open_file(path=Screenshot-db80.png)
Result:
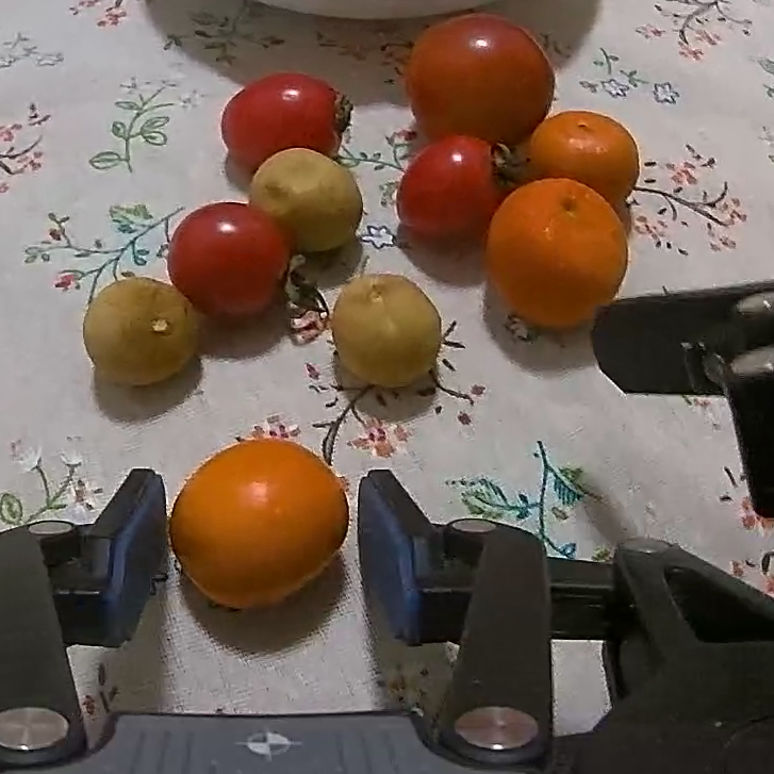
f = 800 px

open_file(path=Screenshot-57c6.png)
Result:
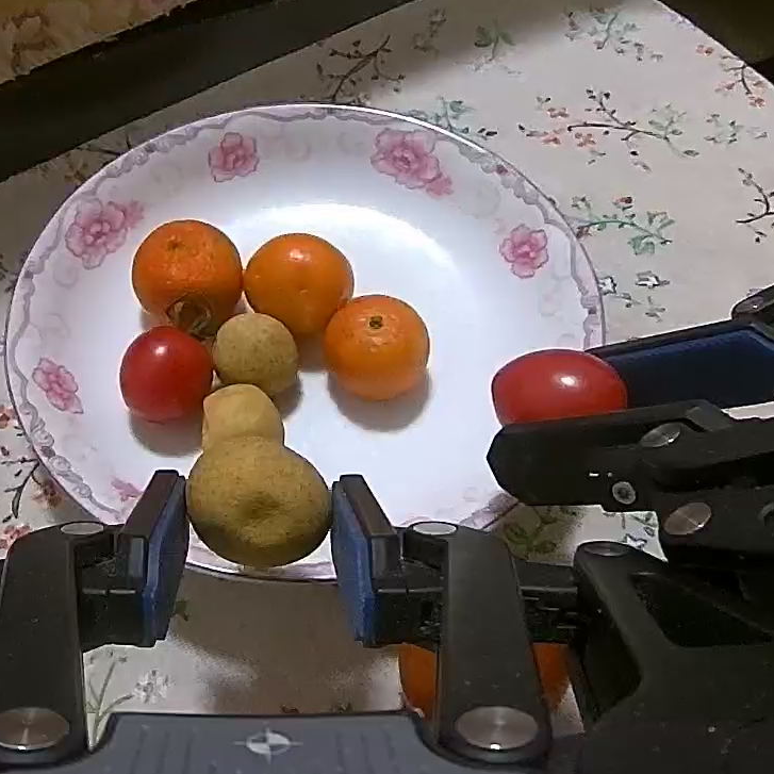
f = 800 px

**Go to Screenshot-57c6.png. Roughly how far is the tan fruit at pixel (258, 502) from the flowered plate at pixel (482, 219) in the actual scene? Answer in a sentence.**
As the crow flies, the tan fruit at pixel (258, 502) to the flowered plate at pixel (482, 219) is 0.161m.

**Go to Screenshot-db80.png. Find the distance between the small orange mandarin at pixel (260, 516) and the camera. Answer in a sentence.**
The distance from the camera to the small orange mandarin at pixel (260, 516) is 0.140m.

